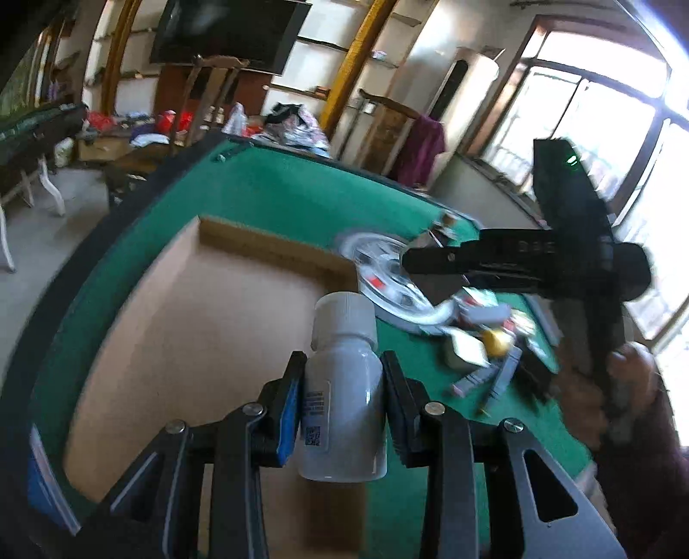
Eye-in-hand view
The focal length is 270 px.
In 'the white pill bottle located at (342, 387) is ___ the camera than the yellow cap located at (487, 344)', which phrase, farther from or closer to, would make the sentence right? closer to
Turning the photo upside down by flipping it top to bottom, on which side would the cardboard tray located at (181, 327) appear, left or right? left
With x counting up from the image's left edge, would assigning the white pill bottle located at (342, 387)'s x to the yellow cap located at (487, 344) by mistake give an x that is too large or too small? too small
If the white pill bottle located at (342, 387) is towed to the left on screen, is it being pulled toward the yellow cap located at (487, 344)? no
